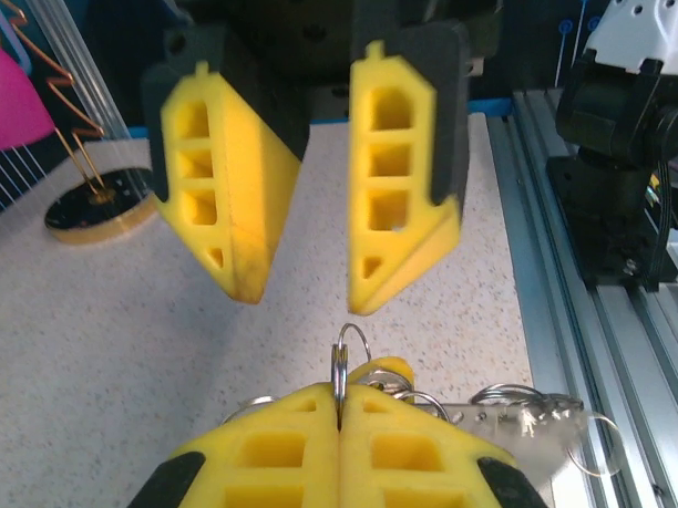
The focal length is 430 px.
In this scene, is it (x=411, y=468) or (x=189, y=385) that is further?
(x=189, y=385)

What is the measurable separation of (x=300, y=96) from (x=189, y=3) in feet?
0.162

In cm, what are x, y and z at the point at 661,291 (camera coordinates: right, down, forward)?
(26.1, 3.0, 34.7)

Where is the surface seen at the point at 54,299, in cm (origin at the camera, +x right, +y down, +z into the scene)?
(-30.9, 4.9, 46.2)

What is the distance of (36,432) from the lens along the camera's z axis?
1.117ft

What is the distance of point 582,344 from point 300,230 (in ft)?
0.962

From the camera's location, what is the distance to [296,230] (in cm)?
48.7

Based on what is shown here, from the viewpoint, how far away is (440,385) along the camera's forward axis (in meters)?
0.316

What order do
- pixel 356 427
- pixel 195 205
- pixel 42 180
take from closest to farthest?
pixel 356 427 < pixel 195 205 < pixel 42 180

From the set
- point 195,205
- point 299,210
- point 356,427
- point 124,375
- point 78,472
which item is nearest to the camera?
point 356,427

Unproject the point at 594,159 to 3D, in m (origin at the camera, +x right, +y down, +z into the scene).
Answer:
(0.226, -0.083, 0.380)

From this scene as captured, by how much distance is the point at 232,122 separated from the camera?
116 mm

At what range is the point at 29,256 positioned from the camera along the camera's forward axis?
1.752 feet

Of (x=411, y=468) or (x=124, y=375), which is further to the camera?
(x=124, y=375)

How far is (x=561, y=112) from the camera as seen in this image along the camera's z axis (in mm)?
365

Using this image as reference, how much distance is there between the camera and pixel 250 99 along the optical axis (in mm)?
126

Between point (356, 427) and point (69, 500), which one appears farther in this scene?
point (69, 500)

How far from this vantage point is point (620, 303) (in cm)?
34.6

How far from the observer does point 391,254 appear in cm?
10.3

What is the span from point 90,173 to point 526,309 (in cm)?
66.8

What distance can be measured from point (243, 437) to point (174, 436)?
0.960 ft

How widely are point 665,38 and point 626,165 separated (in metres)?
0.103

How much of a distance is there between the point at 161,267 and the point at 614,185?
1.492 ft
